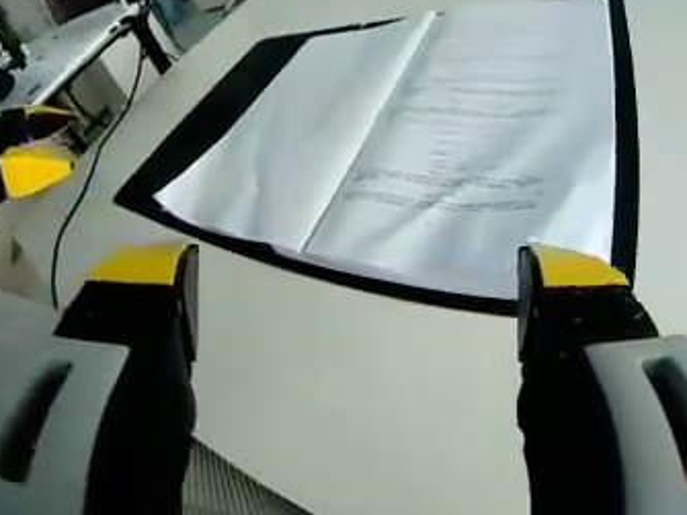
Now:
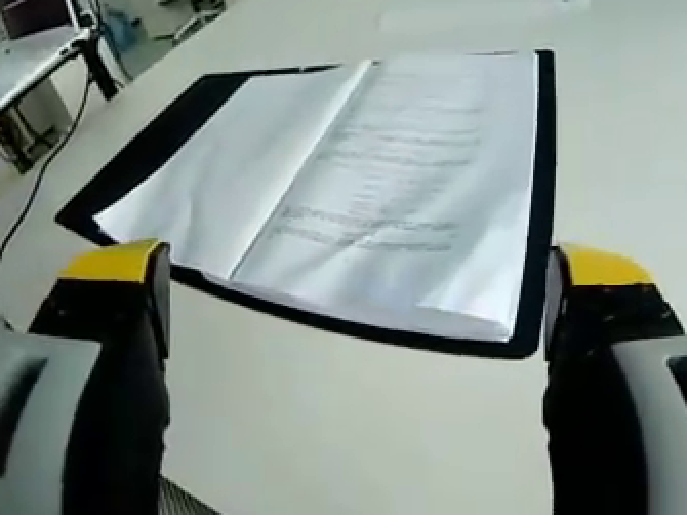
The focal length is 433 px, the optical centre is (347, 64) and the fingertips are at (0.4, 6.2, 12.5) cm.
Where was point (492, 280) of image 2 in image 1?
[584, 238]
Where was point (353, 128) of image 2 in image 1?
[423, 82]
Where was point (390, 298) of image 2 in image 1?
[476, 262]
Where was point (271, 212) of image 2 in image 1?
[343, 176]
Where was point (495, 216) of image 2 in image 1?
[580, 170]
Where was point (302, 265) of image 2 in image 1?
[380, 231]
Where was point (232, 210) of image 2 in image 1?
[301, 177]
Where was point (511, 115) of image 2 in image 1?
[587, 61]
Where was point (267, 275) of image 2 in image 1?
[342, 244]
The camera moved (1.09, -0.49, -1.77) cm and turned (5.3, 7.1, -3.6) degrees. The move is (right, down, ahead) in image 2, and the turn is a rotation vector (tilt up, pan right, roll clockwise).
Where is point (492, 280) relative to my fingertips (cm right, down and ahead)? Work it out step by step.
Match in image 1: (584, 238)
Lens distortion: too large to triangulate
Depth by eye ≈ 20.4 cm
Right of the camera ≈ 7.8 cm
Down from the camera ≈ 11.7 cm
Offset = (right, down, depth) − fingertips = (7.8, 11.7, 20.4) − (0.4, 6.2, 12.5) = (7.4, 5.5, 7.9) cm
Is that point where the fingertips would close? no
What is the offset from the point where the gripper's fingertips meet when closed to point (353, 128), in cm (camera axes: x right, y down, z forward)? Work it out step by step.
Match in image 1: (423, 82)
Lens distortion: small
Corrected for the turn = (423, 82) rotated by (-5.3, -7.1, 3.6) degrees = (366, 125)
Shift in x = 366 − 353 = 13 px
Pixels from centre = 366 − 347 = 19 px
Depth = (focal length × move right − pixels from centre × move ahead) ÷ shift = (433 × 1.09 − 19 × (-1.77)) ÷ 13 = (471.97 − (-33.63)) ÷ 13 = 505.6 ÷ 13 = 38.9 cm
Right of the camera = (x − centre x) × depth ÷ focal length = (353 − 347) × 38.9 ÷ 433 = 0.5 cm
Down from the camera = (y − centre y) × depth ÷ focal length = (128 − 64) × 38.9 ÷ 433 = 5.7 cm
Offset = (right, down, depth) − fingertips = (0.5, 5.7, 38.9) − (0.4, 6.2, 12.5) = (0.1, -0.5, 26.4) cm
Is that point where the fingertips would close? no
